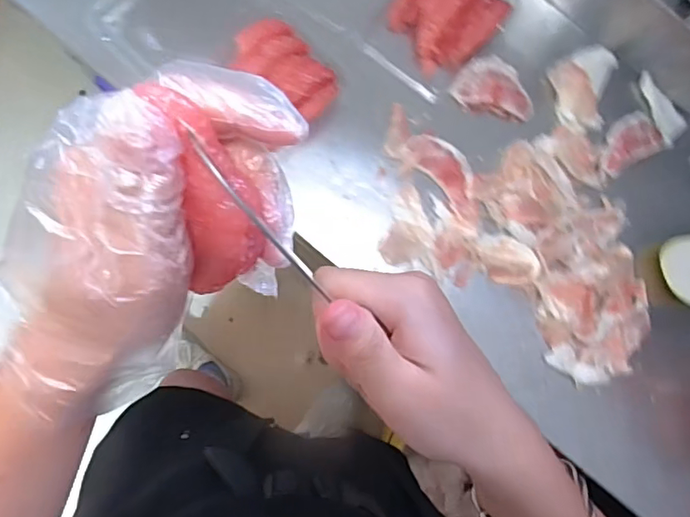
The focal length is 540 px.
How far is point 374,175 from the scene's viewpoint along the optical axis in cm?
61.2

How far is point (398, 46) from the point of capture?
0.637 metres

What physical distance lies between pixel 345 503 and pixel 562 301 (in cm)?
35.6

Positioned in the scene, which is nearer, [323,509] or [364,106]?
[323,509]

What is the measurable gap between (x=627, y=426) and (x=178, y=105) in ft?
2.114

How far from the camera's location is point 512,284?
1.988 ft

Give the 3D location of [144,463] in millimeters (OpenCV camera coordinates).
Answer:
(-178, 182, 477)

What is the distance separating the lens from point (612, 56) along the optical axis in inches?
25.16

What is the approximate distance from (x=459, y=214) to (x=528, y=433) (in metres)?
0.371

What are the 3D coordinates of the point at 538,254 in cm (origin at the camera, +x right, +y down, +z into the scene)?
(21.3, -0.4, 59.3)

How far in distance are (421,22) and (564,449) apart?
0.519m

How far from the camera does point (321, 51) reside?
614 millimetres

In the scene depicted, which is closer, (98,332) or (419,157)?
(98,332)

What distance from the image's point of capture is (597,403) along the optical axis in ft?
2.015

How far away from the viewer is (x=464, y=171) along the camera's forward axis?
60.4 cm

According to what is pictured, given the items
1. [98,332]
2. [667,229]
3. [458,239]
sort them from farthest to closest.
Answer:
[667,229] → [458,239] → [98,332]

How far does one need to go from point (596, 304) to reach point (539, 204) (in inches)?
5.32

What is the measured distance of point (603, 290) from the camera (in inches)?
24.41

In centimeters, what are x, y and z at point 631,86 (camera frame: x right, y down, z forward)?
(35.2, -21.2, 66.3)

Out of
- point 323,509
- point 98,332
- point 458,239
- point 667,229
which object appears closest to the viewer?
point 98,332

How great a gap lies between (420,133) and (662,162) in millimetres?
305

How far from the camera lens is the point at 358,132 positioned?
60.9 cm

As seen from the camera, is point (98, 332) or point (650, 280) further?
point (650, 280)
